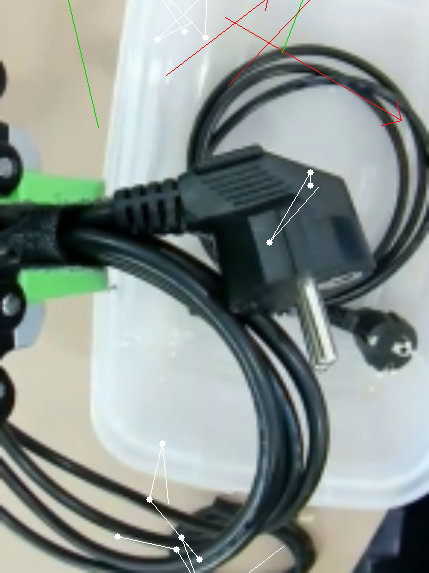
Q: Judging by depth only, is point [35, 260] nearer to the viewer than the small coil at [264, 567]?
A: Yep
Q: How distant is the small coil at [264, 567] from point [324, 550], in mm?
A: 63 millimetres
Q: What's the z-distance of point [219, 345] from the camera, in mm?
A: 372 millimetres
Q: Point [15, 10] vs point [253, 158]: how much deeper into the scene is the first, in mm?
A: 175 millimetres
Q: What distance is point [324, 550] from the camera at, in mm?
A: 460 millimetres
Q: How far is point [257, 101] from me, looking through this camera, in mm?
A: 301 millimetres
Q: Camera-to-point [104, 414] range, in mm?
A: 284 millimetres
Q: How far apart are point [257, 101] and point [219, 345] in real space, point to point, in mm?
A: 168 millimetres
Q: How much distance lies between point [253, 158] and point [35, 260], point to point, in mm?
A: 67 millimetres
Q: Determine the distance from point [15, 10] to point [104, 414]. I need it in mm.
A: 276 millimetres
